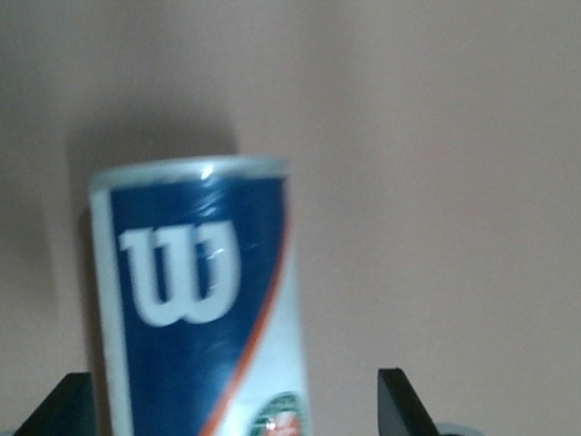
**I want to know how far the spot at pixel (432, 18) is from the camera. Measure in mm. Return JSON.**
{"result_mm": 276}

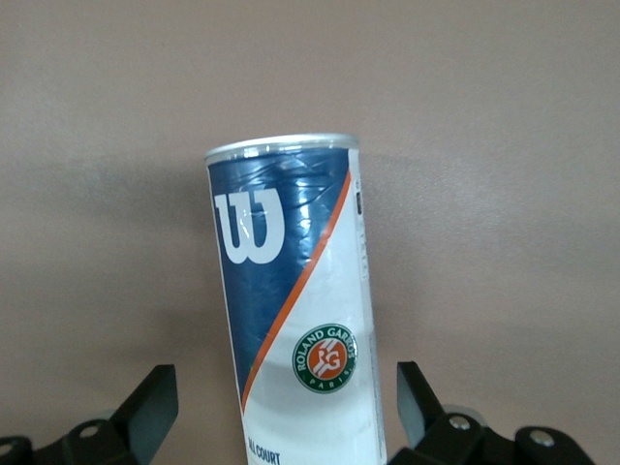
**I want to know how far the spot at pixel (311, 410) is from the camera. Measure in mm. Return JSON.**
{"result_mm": 151}

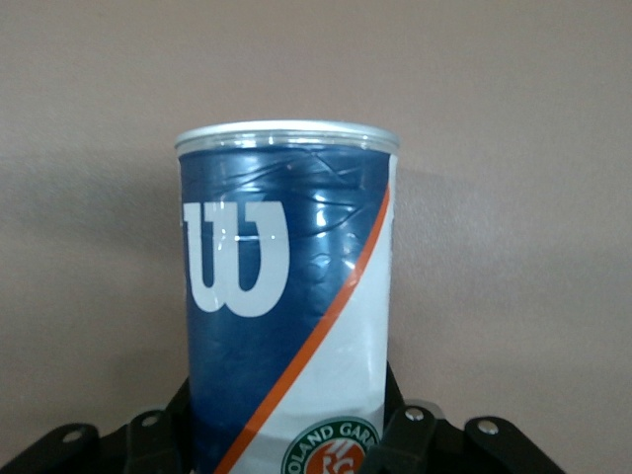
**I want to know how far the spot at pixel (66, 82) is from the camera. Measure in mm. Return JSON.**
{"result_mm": 172}

